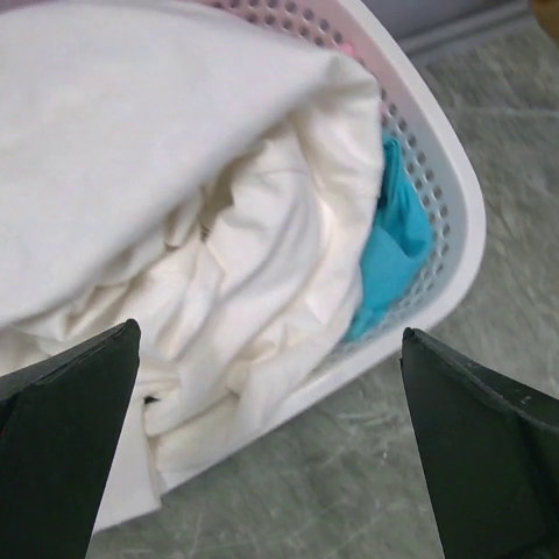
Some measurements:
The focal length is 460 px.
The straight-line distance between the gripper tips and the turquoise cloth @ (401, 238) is 154mm.
